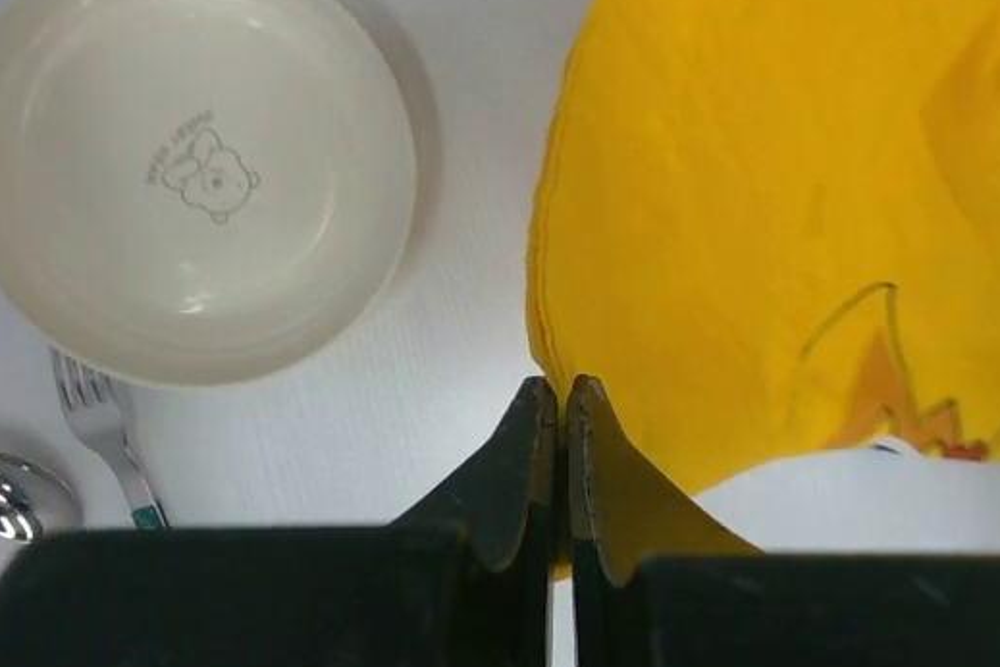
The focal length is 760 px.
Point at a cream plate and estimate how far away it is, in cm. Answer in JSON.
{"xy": [187, 160], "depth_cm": 35.3}
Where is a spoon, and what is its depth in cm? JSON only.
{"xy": [6, 492], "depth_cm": 34.0}
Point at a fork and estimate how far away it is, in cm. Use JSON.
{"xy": [83, 390], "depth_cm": 36.1}
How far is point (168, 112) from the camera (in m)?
0.349
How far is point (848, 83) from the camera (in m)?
0.341
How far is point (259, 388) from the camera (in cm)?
37.1
